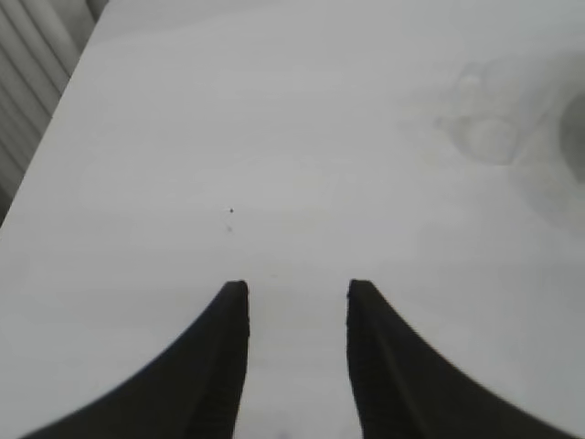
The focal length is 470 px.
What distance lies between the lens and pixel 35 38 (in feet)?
2.04

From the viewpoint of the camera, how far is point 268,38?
0.58 metres

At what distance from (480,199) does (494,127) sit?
0.09 m

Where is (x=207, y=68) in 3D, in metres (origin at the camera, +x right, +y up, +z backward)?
(-0.105, 0.162, -0.553)

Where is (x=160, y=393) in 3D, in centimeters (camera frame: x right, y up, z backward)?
(-2.1, -2.8, -7.2)

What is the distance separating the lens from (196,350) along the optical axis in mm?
86

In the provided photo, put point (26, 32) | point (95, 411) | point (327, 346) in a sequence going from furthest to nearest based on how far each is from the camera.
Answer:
1. point (26, 32)
2. point (327, 346)
3. point (95, 411)

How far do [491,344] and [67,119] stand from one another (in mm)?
468

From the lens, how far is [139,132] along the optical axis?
1.637 ft

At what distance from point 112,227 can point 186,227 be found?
68mm

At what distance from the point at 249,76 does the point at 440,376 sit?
19.76 inches

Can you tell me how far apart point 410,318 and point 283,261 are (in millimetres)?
114

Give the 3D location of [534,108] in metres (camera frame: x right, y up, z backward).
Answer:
(0.241, 0.101, -0.486)

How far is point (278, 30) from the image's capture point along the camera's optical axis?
0.59 meters

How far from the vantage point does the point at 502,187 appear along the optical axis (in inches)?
17.00

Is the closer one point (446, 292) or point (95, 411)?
point (95, 411)

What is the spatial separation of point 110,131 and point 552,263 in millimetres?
439

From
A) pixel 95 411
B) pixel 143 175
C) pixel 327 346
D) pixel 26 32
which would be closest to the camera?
pixel 95 411

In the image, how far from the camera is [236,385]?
0.11 meters

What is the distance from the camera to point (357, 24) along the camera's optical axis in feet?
1.92

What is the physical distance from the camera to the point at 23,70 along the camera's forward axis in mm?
634

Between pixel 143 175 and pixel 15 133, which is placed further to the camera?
pixel 15 133

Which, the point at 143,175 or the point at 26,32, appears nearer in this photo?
the point at 143,175
